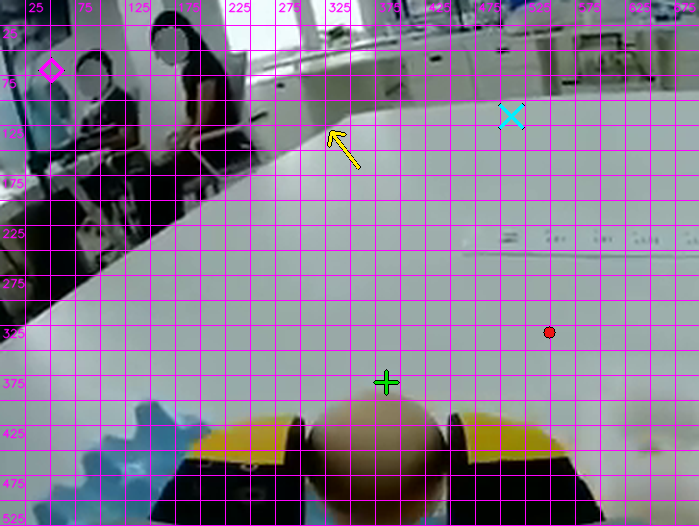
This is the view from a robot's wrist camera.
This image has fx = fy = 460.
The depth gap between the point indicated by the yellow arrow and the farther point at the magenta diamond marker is 2.825 meters.
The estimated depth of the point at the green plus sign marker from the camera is 0.287 meters.
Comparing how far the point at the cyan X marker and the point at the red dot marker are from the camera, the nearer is the point at the red dot marker.
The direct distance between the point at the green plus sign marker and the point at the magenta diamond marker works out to 5.121 meters.
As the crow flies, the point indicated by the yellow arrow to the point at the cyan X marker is 0.382 meters.
